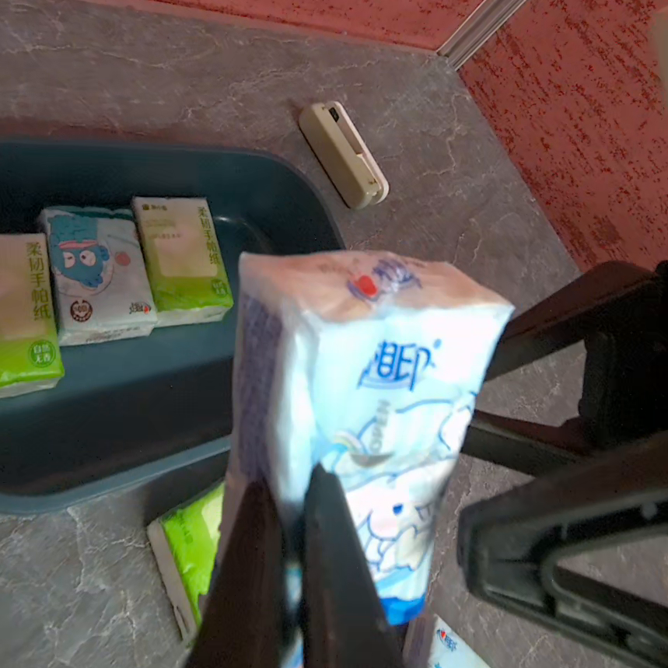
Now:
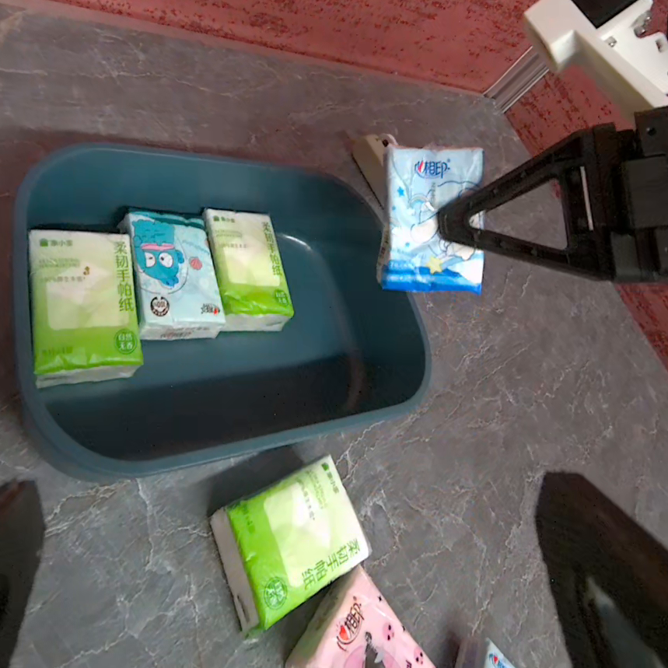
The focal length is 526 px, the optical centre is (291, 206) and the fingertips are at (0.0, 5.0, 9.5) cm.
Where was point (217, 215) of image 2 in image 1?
[146, 204]
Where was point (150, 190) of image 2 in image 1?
[68, 181]
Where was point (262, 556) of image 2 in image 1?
[200, 566]
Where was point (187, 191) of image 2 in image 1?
[112, 179]
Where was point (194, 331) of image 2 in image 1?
[124, 332]
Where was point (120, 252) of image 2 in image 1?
[33, 254]
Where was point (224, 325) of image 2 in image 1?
[157, 322]
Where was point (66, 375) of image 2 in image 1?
out of view
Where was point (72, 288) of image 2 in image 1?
out of view
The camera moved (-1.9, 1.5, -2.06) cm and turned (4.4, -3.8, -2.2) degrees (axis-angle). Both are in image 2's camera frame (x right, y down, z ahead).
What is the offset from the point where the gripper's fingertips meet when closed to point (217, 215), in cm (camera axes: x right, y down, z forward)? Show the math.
In image 1: (146, 204)
Lens distortion: small
Without the rotation = (146, 204) rotated by (-4.4, 3.8, 2.2) degrees = (182, 239)
Disparity in x = 182 - 217 = -35 px
Pixels from centre = 182 - 291 = -109 px
Depth = (focal length × move right - pixels from centre × move ahead) / disparity = (526 × (-1.9) - (-109) × (-2.06)) / (-35) = (-999.4 - 224.54) / (-35) = -1223.94 / (-35) = 35.0 cm
Right of the camera = (x - centre x) × depth / focal length = (217 - 291) × 35.0 / 526 = -4.9 cm
Down from the camera = (y - centre y) × depth / focal length = (215 - 206) × 35.0 / 526 = 0.6 cm
From the fingertips = (right, down, depth) - fingertips = (-4.9, 0.6, 35.0) - (0.0, 5.0, 9.5) = (-4.9, -4.4, 25.5) cm
If I closed now, would that point be between the fingertips? no
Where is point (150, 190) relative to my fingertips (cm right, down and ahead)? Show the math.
In image 1: (68, 181)
Lens distortion: small
Without the rotation = (68, 181) rotated by (-4.4, 3.8, 2.2) degrees = (109, 214)
Disparity in x = 109 - 150 = -41 px
Pixels from centre = 109 - 291 = -182 px
Depth = (focal length × move right - pixels from centre × move ahead) / disparity = (526 × (-1.9) - (-182) × (-2.06)) / (-41) = (-999.4 - 374.92) / (-41) = -1374.32 / (-41) = 33.5 cm
Right of the camera = (x - centre x) × depth / focal length = (150 - 291) × 33.5 / 526 = -9.0 cm
Down from the camera = (y - centre y) × depth / focal length = (190 - 206) × 33.5 / 526 = -1.0 cm
From the fingertips = (right, down, depth) - fingertips = (-9.0, -1.0, 33.5) - (0.0, 5.0, 9.5) = (-9.0, -6.0, 24.0) cm
If I closed now, would that point be between the fingertips? no
